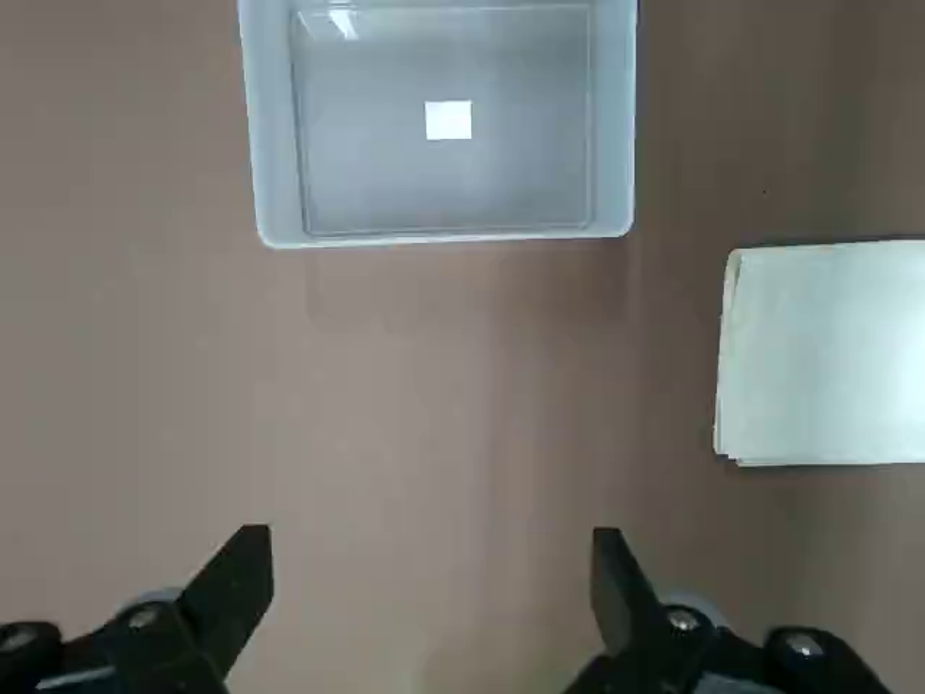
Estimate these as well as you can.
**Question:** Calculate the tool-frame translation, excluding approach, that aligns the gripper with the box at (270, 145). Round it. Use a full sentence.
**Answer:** In the gripper's frame, pointing the fingers straight at the box at (270, 145) calls for a shift of 17cm left and 19cm up.

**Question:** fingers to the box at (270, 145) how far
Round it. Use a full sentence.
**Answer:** Measured from the fingertips, the box at (270, 145) is 45cm away.

